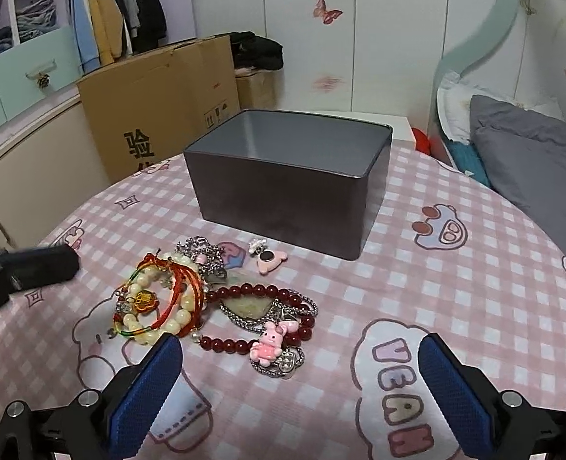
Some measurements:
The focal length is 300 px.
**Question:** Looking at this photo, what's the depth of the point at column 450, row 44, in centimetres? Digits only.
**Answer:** 97.2

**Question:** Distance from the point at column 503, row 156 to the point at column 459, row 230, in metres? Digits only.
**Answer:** 0.750

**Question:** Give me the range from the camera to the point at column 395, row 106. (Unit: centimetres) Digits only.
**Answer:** 125.0

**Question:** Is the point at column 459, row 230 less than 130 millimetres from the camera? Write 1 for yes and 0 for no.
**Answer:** 0

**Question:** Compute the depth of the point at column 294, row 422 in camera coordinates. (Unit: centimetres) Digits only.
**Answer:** 12.8

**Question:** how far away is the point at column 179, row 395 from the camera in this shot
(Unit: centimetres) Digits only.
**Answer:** 14.2

